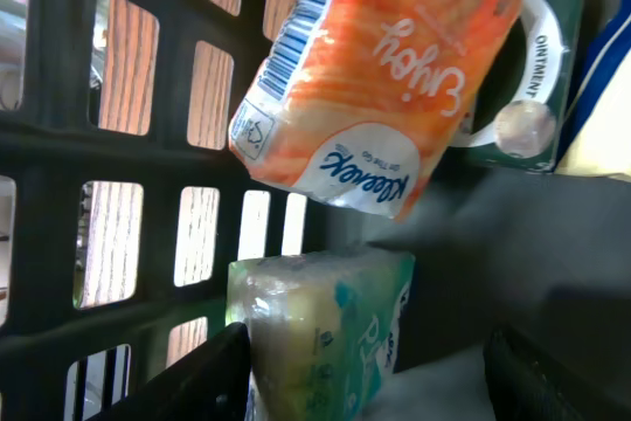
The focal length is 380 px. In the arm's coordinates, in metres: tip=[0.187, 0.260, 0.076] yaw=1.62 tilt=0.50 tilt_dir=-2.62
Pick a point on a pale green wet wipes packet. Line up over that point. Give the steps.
Pale green wet wipes packet: at (319, 302)
Where the gripper would land: (372, 330)
Error right in the image ~ -0.008 m
Error up in the image ~ 0.011 m
Image right, in the arm's axes = (cos(yaw), sin(yaw)) = (cos(1.62), sin(1.62)) = (-0.049, 0.999)
Image up, in the arm's axes = (-sin(yaw), cos(yaw)) = (-0.999, -0.049)
Move = error right * image right + error up * image up = -0.008 * (-0.049, 0.999) + 0.011 * (-0.999, -0.049) = (-0.011, -0.009) m
Target = tip + move = (0.187, 0.260) + (-0.011, -0.009) = (0.176, 0.251) m
Distance to move = sqrt((-0.011)**2 + (-0.009)**2) = 0.014 m
Lined up already (within 0.02 m)? 0.014 < 0.02, so yes
